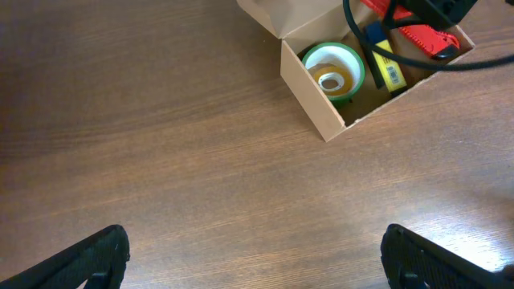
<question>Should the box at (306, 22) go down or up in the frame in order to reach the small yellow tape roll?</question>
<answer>down</answer>
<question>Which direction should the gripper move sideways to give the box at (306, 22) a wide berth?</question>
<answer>left</answer>
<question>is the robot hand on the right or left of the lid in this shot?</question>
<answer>left</answer>
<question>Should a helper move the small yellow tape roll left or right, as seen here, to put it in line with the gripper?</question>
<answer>left</answer>
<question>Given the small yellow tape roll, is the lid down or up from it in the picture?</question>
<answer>up</answer>
